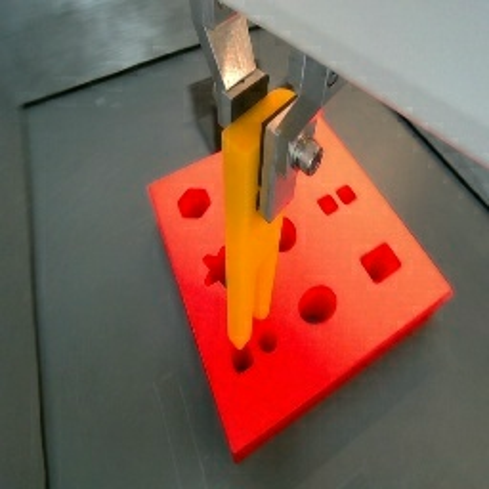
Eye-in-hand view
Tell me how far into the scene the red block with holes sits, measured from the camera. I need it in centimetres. 28.4
